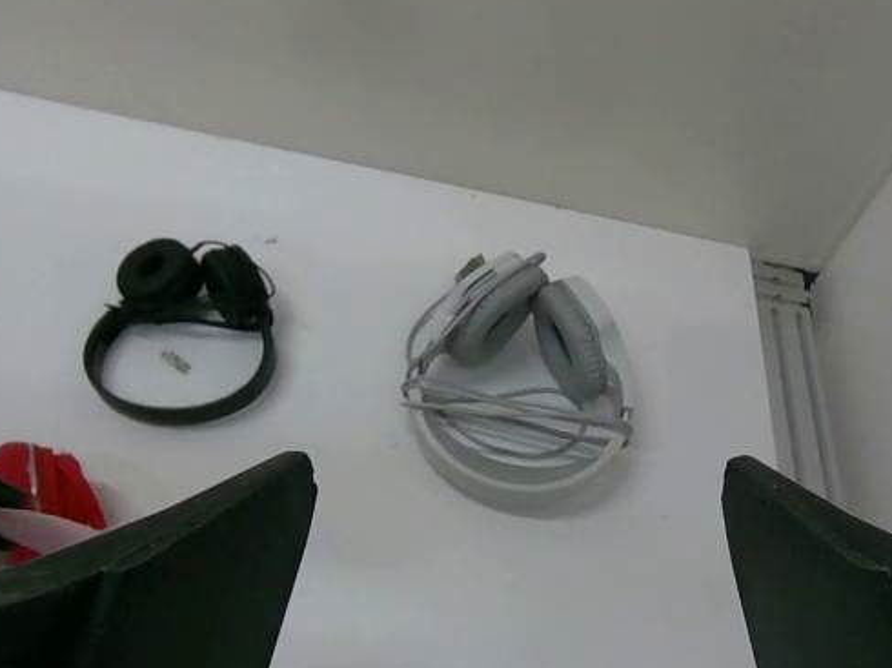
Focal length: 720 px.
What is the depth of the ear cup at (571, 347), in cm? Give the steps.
Actual size ~ 10.6 cm
Edge pixels: (543, 289), (596, 397)
Size in the image = sqrt((596 - 543)**2 + (397 - 289)**2) = 120 px
Depth = focal length * actual size / size in the image = 720 * 10.6 / 120 = 63.6 cm
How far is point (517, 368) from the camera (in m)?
0.681
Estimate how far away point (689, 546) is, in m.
0.607
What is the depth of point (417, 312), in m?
0.699
